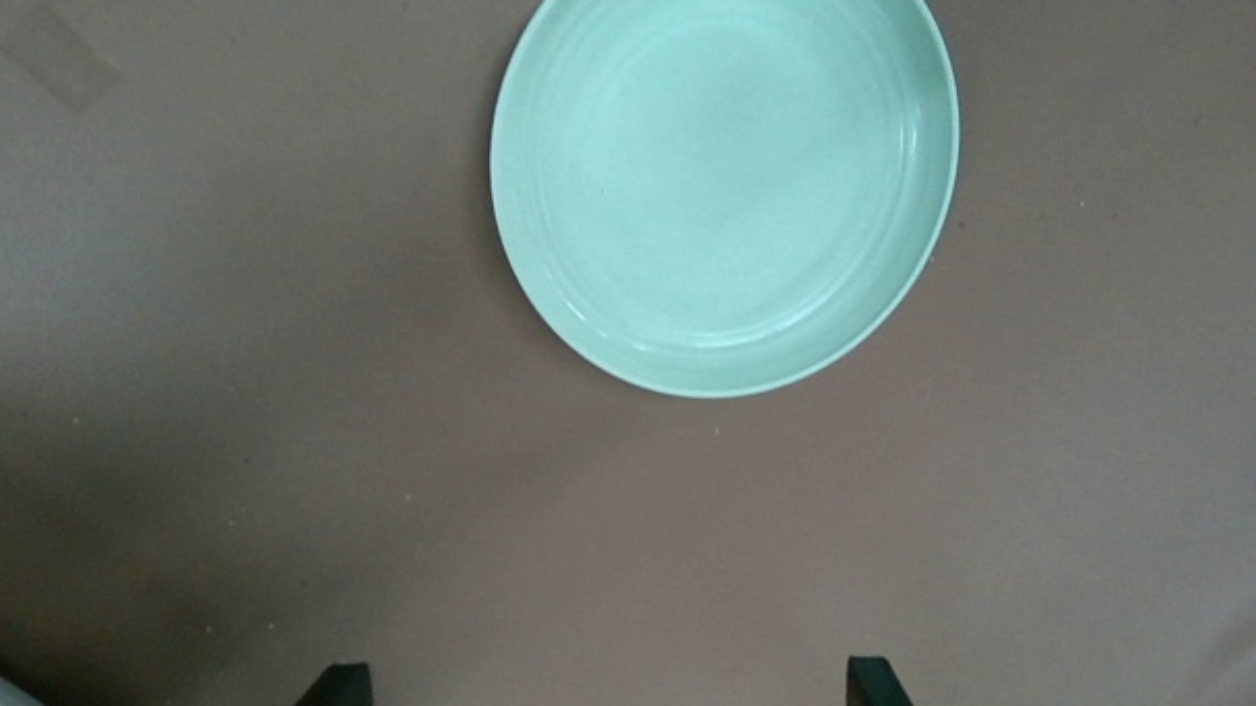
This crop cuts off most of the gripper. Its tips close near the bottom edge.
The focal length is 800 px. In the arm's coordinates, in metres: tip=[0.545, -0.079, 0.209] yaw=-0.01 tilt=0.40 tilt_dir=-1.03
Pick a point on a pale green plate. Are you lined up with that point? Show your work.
Pale green plate: at (726, 151)
Spot straight below the gripper: (535, 323)
Error right in the image ≈ 0.086 m
Error up in the image ≈ 0.071 m
Image right, in the arm's axes = (cos(yaw), sin(yaw)) = (cos(-0.01), sin(-0.01)) = (1.000, -0.010)
Image up, in the arm's axes = (-sin(yaw), cos(yaw)) = (0.010, 1.000)
Move = error right × image right + error up × image up = 0.086 × (1.000, -0.010) + 0.071 × (0.010, 1.000) = (0.087, 0.070) m
Goal = tip + move = (0.545, -0.079) + (0.087, 0.070) = (0.632, -0.009) m
Length of the move = √(0.087² + 0.070²) = 0.112 m
Lined up (within 0.02 m)? 0.112 ≥ 0.02, so no
